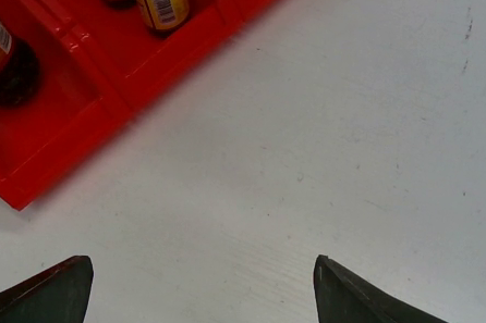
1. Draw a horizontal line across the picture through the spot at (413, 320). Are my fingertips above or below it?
The fingertips appear above the spot at (413, 320) in the picture.
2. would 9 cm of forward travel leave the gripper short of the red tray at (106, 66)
Yes
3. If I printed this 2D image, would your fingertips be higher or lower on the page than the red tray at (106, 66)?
In the 2D image, the fingertips appear lower than the red tray at (106, 66).
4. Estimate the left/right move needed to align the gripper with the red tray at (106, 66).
Best guess: 3.1 in left.
